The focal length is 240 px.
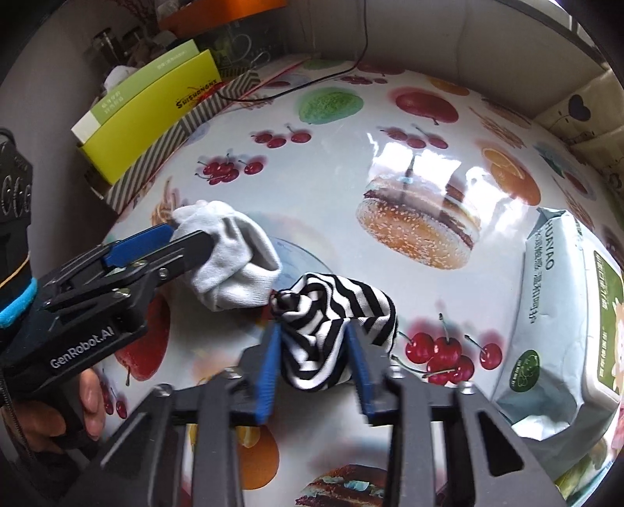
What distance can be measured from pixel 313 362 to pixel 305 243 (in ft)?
0.279

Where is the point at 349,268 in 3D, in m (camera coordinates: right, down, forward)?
(0.024, 0.002, 0.152)

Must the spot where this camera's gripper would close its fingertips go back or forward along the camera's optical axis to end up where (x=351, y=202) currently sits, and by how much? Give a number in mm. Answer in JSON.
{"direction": "forward", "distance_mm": 45}

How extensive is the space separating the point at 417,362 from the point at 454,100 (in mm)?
336

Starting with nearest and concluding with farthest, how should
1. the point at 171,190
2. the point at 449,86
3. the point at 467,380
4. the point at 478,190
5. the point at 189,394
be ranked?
1. the point at 189,394
2. the point at 467,380
3. the point at 478,190
4. the point at 171,190
5. the point at 449,86

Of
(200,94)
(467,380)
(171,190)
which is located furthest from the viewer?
(200,94)

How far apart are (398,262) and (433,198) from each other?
2.58 inches

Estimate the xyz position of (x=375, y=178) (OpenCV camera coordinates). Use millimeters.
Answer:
(52, -70, 181)

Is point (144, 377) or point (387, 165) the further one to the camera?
point (387, 165)

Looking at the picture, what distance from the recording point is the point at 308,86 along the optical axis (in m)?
0.276

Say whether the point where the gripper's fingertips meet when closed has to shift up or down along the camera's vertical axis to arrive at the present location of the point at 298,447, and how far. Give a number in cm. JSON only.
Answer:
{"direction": "down", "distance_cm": 6.9}

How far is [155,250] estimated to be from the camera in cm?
10.4

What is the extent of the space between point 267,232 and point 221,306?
2.56 inches

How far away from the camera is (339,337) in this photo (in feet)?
0.351

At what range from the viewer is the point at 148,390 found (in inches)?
5.34

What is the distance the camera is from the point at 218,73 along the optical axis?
0.321 meters

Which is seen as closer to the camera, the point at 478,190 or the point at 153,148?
the point at 478,190

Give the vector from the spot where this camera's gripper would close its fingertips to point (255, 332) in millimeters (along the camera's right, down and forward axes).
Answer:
(-37, 6, 15)

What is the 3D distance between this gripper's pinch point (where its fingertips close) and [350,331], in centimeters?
3.1

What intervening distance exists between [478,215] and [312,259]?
136mm

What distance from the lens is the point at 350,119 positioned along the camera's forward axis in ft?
0.733

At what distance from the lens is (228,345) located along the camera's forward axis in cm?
14.3

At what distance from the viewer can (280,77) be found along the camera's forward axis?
12.25 inches

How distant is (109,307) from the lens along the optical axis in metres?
0.063

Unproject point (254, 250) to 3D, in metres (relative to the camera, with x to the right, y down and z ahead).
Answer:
(-0.036, -0.009, 0.147)

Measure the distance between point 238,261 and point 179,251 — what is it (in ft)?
0.123

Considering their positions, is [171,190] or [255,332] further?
[171,190]
